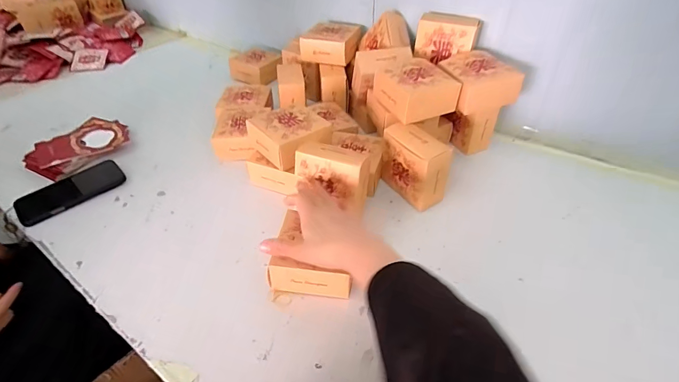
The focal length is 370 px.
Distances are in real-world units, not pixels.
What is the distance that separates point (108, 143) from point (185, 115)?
17.7 centimetres

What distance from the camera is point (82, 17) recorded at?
4.085 feet

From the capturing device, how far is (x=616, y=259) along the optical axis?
49.9 centimetres

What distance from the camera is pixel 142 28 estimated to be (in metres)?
1.277

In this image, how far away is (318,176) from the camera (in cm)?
53.4

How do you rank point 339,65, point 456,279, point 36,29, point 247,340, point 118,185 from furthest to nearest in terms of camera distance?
1. point 36,29
2. point 339,65
3. point 118,185
4. point 456,279
5. point 247,340

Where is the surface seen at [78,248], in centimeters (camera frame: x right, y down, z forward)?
(-38.6, 8.6, 55.0)

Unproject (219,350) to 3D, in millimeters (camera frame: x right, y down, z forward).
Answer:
(-139, 184, 427)

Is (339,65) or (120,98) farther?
(120,98)

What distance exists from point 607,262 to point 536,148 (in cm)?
27.9

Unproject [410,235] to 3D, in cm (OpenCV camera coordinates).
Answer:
(10.7, 6.6, 55.8)

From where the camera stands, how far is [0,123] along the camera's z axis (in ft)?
2.706

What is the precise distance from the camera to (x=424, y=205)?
0.587 metres

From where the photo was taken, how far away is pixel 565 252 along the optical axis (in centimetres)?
51.1

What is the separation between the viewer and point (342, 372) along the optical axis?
40.3 cm

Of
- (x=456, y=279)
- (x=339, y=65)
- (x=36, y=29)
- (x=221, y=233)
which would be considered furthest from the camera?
(x=36, y=29)

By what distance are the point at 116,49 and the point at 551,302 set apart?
129.0cm

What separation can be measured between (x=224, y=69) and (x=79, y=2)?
0.666 m

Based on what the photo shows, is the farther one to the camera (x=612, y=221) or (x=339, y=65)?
(x=339, y=65)

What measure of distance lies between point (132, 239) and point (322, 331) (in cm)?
32.6

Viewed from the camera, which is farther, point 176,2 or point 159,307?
point 176,2

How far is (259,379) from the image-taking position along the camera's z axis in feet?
1.325

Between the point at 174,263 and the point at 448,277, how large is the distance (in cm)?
37.8
